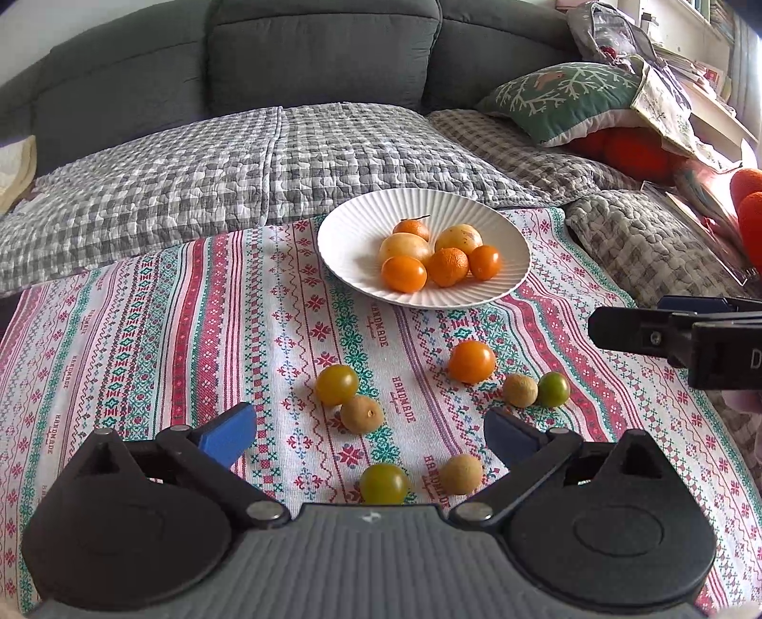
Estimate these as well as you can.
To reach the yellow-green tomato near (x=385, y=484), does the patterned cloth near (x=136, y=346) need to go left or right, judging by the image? Right
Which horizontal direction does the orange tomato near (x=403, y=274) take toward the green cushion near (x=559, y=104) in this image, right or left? Right
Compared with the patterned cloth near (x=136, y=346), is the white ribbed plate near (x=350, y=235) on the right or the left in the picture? Right
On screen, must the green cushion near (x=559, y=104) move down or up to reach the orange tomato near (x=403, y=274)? Down
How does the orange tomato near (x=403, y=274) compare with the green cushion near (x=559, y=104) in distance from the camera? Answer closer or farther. Closer
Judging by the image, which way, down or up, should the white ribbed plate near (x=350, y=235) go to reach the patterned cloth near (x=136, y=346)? Down
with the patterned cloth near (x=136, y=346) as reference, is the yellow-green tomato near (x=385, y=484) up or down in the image Down
